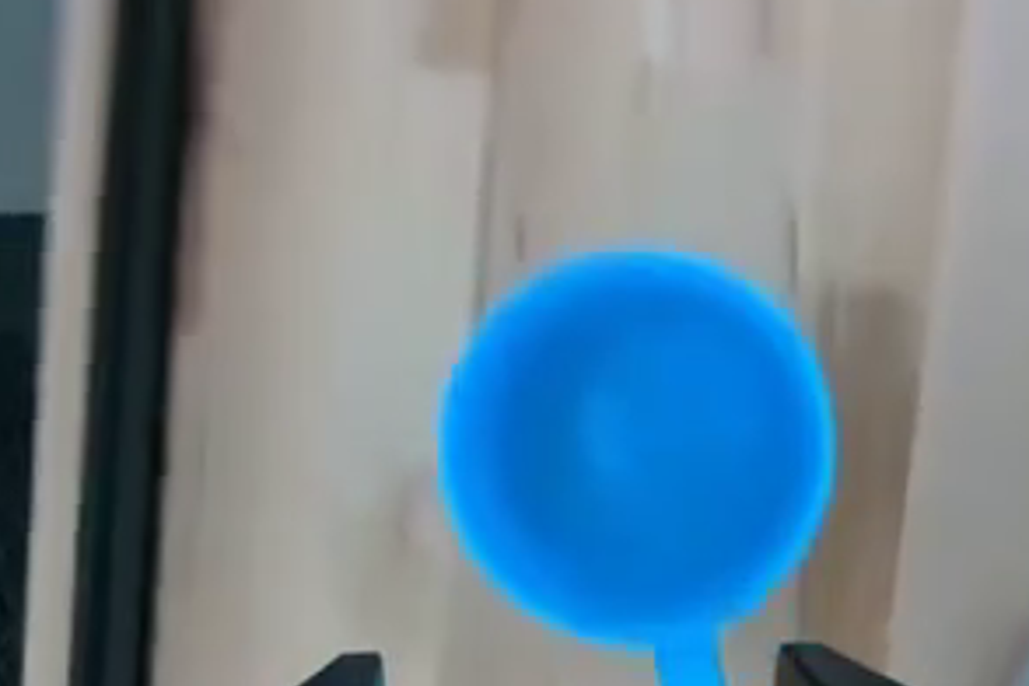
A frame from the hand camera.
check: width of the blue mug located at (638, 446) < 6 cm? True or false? False.
